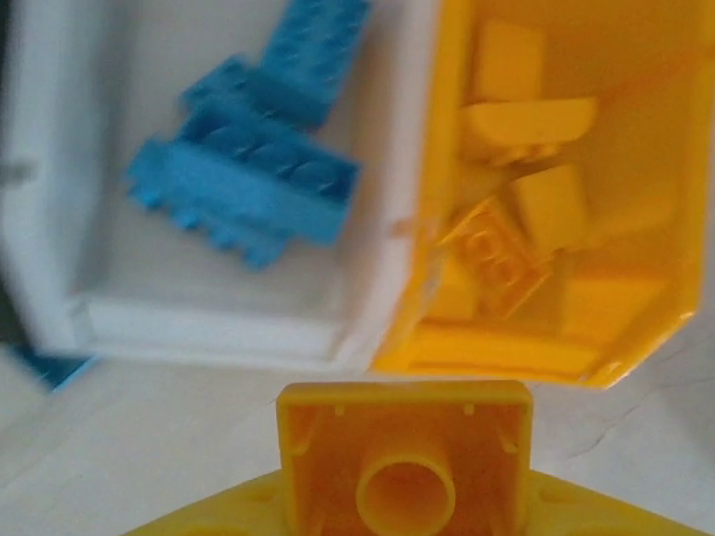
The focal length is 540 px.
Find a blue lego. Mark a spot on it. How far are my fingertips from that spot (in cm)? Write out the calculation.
Where the fingertips would meet: pixel (408, 498), depth ≈ 9.3 cm
Blue lego: pixel (312, 48), depth ≈ 20.9 cm
Forward = object depth - fingertip depth = 20.9 - 9.3 = 11.6 cm
Right of the fingertips ≈ -3.7 cm
Down from the fingertips ≈ -13.2 cm
Distance = √(forward² + right² + down²) = √(11.6² + (-3.7)² + (-13.2)²) = 18.0 cm
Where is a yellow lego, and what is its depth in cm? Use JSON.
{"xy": [510, 58], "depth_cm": 25.3}
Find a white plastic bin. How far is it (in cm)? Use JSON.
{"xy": [108, 40], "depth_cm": 18.8}
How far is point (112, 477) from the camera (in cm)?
22.8
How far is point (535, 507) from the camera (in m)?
0.074
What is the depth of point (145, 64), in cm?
22.3
